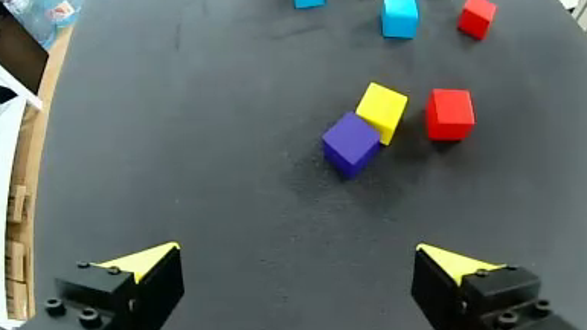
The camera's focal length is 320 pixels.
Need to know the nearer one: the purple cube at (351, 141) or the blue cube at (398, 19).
the purple cube
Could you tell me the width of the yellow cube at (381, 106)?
approx. 0.032 metres
